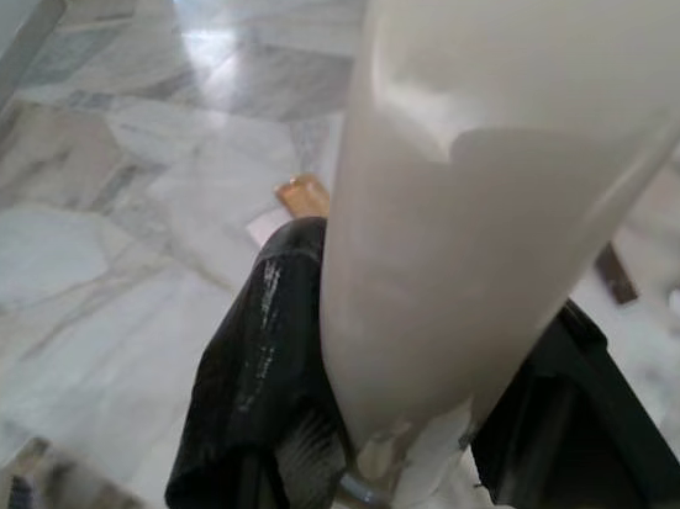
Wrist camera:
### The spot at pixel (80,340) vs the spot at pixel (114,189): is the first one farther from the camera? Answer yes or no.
no

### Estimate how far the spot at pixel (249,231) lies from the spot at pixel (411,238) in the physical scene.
Best guess: 940mm.

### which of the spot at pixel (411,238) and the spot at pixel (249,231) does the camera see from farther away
The spot at pixel (249,231) is the more distant one.

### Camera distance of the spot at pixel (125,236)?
That's 1014mm.

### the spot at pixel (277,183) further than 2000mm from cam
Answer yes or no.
no

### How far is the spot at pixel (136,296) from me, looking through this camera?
923mm from the camera.

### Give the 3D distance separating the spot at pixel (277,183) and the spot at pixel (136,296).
My estimate is 366mm.

